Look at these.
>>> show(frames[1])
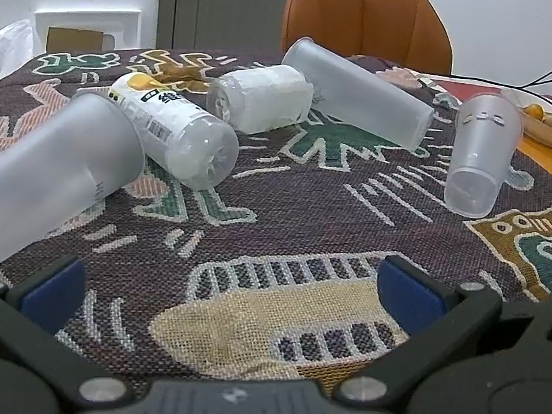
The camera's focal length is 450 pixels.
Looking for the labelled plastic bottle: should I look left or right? Left
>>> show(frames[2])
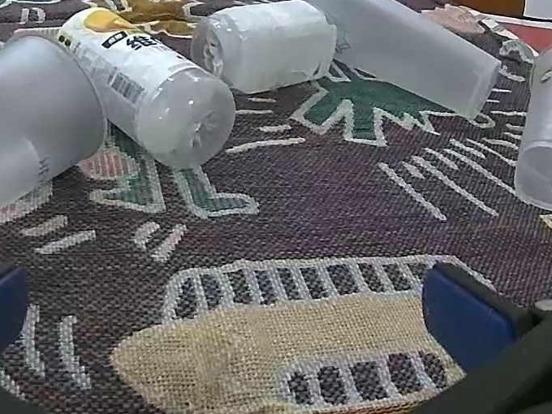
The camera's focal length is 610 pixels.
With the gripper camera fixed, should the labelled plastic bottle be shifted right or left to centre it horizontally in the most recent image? Right
